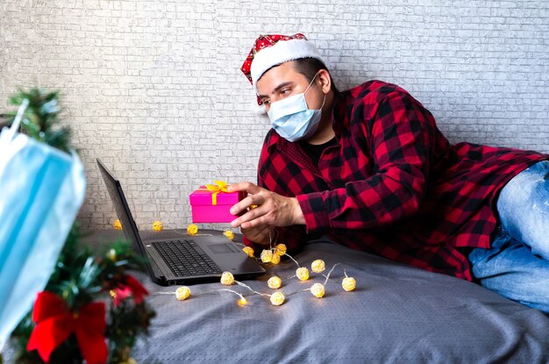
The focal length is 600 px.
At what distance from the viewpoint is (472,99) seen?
1.92 meters

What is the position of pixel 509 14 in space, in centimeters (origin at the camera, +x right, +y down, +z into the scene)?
(73, -52, 187)

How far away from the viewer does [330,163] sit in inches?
66.5

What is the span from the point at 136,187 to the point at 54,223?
1.44 m

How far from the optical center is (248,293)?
132cm

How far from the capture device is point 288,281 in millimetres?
1410

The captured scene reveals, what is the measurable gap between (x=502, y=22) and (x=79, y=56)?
130 cm

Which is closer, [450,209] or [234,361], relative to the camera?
[234,361]

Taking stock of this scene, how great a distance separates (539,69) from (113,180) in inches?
56.0

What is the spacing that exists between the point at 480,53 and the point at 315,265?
37.0 inches

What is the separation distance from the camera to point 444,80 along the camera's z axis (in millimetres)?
1896

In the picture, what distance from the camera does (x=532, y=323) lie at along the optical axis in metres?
1.23

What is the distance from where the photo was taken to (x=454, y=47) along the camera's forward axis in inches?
73.9

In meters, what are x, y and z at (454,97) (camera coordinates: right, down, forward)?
(0.58, -0.27, 1.91)

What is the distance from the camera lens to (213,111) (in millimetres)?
1846

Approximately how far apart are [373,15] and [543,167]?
69 cm

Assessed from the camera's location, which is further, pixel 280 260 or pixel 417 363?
pixel 280 260

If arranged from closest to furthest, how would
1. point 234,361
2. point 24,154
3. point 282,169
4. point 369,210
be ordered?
point 24,154, point 234,361, point 369,210, point 282,169

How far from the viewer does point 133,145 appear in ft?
6.04

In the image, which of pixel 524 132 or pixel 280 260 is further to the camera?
pixel 524 132

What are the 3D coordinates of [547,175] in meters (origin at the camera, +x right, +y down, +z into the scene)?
(0.67, -0.02, 1.46)

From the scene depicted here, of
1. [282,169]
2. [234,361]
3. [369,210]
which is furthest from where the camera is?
[282,169]

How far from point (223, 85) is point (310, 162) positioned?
0.37m
